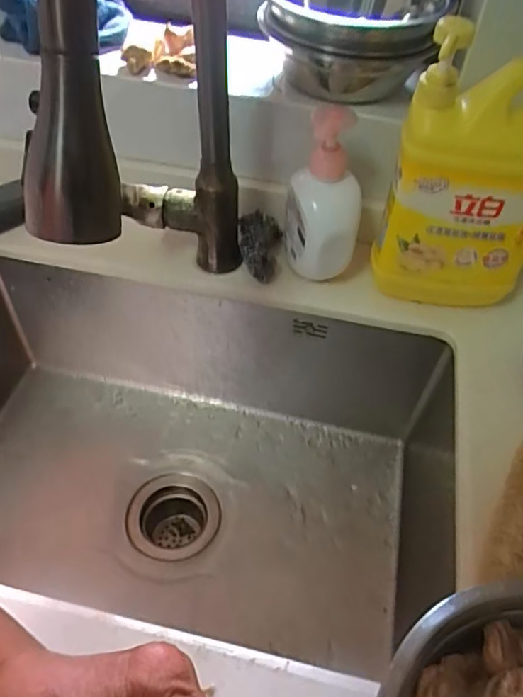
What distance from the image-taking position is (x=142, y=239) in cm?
63.8

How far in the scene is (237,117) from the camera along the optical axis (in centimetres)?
61.7

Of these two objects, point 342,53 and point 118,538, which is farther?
point 118,538

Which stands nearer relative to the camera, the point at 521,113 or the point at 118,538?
the point at 521,113

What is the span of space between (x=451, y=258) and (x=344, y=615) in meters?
0.388

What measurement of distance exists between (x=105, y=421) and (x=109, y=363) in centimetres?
7.7

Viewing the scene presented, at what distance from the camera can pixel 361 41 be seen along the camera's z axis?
1.656ft

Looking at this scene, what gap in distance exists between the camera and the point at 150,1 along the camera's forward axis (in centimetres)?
66.5

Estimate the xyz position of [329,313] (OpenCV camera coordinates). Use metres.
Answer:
(0.074, -0.038, 0.605)

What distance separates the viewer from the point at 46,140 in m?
0.285

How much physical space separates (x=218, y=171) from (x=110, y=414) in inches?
14.61

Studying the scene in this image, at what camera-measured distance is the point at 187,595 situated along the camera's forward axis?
604 mm

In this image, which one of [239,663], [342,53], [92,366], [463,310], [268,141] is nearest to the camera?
[239,663]

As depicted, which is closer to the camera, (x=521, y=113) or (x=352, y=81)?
(x=521, y=113)

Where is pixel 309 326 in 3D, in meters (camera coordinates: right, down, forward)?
(0.054, -0.025, 0.623)

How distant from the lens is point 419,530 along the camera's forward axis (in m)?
0.666

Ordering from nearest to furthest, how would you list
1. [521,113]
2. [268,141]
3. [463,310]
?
[521,113]
[463,310]
[268,141]

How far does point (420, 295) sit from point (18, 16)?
0.530 metres

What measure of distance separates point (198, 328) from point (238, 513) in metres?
0.228

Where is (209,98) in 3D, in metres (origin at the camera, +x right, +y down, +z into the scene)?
(-0.045, -0.218, 0.484)

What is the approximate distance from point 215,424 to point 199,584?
20.1 cm

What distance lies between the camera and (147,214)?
0.568 metres

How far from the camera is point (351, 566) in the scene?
2.002 ft
